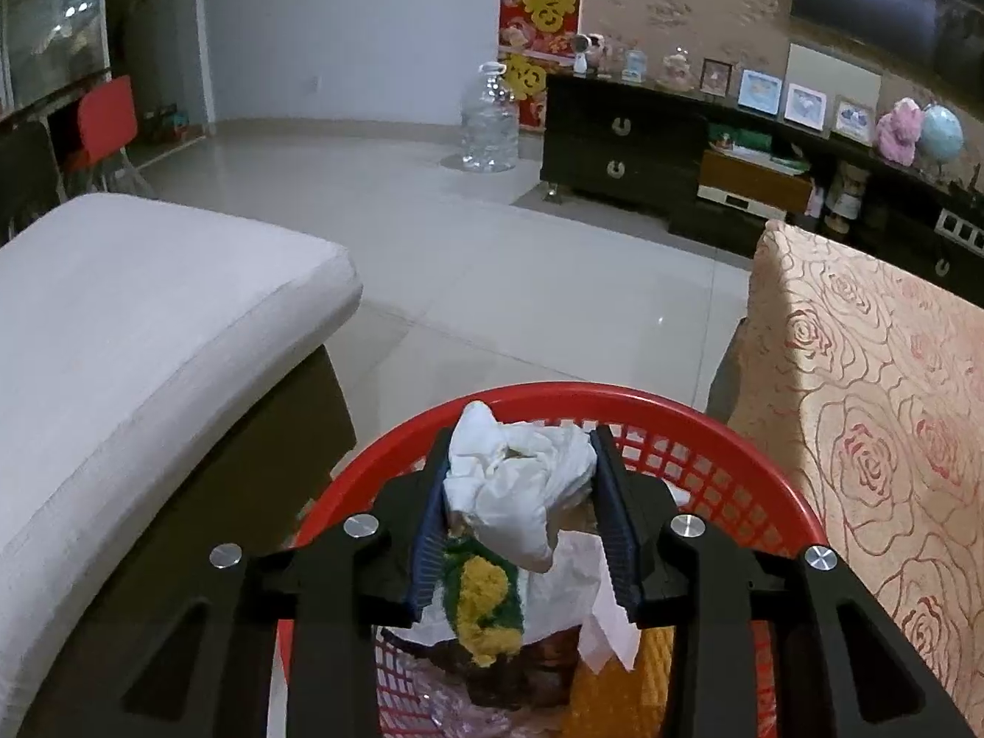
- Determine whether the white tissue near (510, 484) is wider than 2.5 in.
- No
